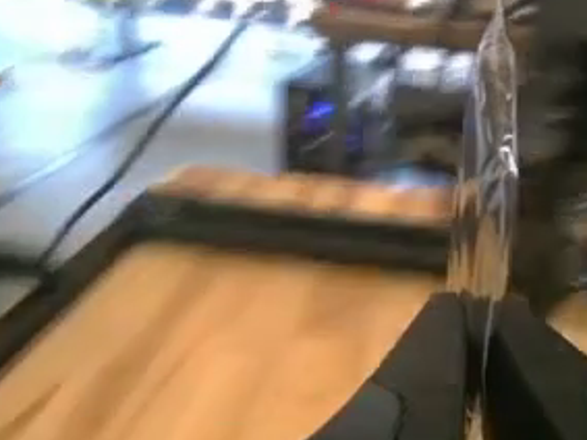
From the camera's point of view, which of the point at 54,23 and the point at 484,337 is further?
the point at 54,23

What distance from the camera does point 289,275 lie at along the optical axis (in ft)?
2.026

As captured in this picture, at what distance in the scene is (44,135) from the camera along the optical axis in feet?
11.603

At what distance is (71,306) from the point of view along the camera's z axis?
0.584 m

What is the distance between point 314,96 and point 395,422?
253.6 centimetres

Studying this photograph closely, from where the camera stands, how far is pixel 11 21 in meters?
5.027

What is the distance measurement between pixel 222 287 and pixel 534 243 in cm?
41.2

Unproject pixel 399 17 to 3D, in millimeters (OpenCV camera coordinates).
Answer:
(295, -563, 1833)

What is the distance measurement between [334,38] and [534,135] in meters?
1.696

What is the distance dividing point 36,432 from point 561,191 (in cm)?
37.3

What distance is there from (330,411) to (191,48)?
15.208 feet

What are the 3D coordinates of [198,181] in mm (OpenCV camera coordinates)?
(-102, -43, 780)

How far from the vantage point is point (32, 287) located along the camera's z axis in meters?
0.576

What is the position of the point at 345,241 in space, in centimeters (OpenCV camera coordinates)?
(5.1, 2.0, 64.0)

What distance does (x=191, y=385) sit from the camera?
48.9 cm

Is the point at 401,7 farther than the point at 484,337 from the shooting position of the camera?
Yes

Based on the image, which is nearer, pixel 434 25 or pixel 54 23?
pixel 434 25

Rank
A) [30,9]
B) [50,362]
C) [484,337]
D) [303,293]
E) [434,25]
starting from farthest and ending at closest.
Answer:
[30,9]
[434,25]
[303,293]
[50,362]
[484,337]

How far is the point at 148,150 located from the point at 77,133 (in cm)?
44.8

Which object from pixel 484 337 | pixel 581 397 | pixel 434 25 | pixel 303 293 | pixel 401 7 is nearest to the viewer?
pixel 581 397

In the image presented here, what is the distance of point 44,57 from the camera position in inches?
188.03

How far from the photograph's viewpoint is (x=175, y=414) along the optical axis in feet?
1.524

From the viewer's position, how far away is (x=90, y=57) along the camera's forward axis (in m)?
4.752
